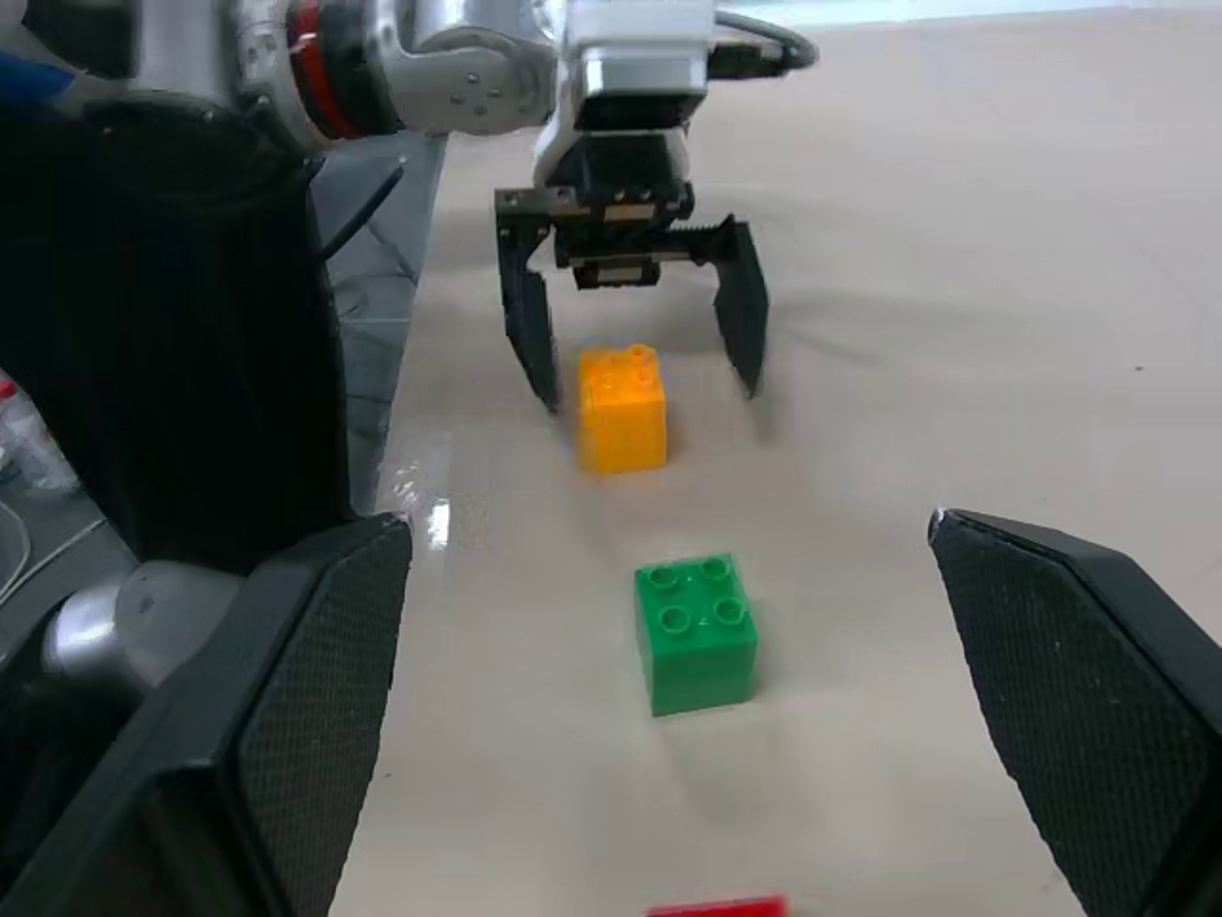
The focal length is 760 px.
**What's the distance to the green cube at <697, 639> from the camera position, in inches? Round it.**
8

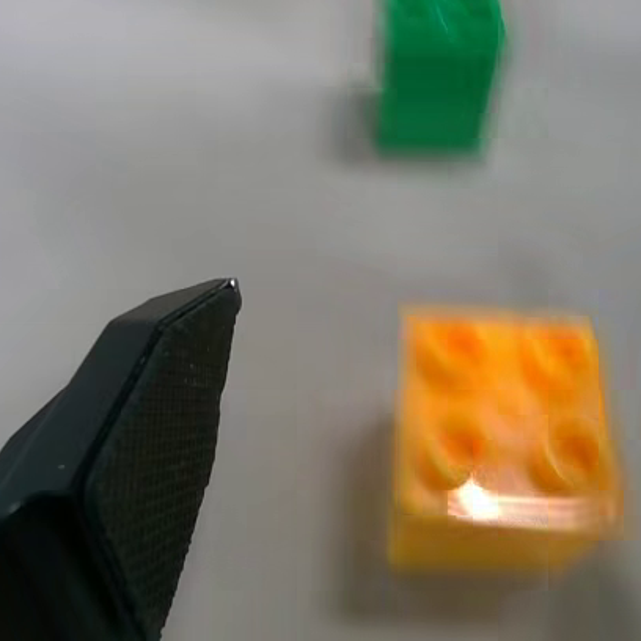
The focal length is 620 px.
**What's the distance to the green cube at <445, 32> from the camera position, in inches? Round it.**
5

